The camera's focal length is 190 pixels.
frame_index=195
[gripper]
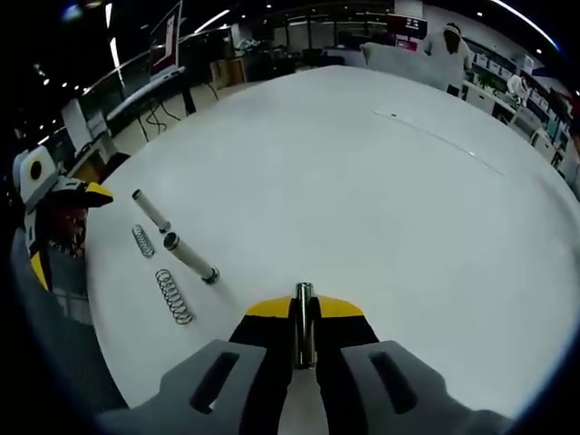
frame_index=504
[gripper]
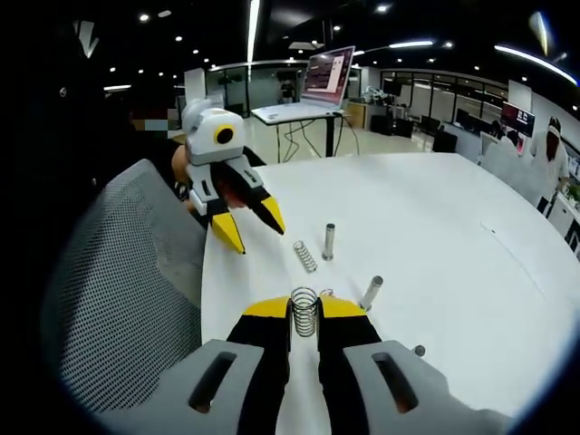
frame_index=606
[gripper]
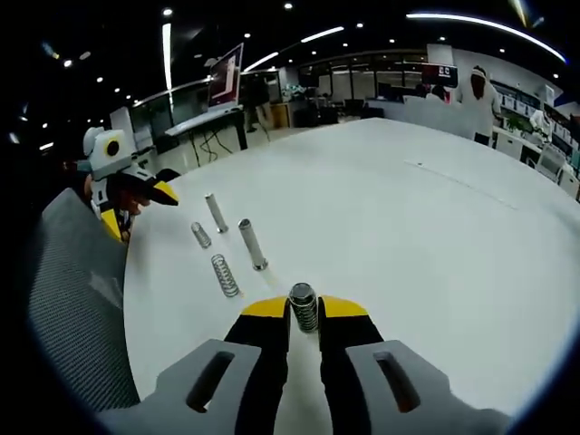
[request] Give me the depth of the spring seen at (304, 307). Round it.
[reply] 4 inches
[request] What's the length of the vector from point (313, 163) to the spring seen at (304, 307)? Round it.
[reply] 14 inches
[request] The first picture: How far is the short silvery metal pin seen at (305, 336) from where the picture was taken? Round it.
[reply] 4 inches
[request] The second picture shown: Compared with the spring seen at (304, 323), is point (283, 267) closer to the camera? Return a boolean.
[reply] False
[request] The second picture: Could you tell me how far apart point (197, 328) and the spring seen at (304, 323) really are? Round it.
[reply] 7 inches
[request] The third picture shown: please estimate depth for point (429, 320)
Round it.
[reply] 4 inches
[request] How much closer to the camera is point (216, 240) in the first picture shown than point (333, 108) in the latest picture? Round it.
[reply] 169 inches
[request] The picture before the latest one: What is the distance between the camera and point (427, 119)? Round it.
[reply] 139 inches
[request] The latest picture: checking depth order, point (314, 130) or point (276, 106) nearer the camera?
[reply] Point (314, 130)
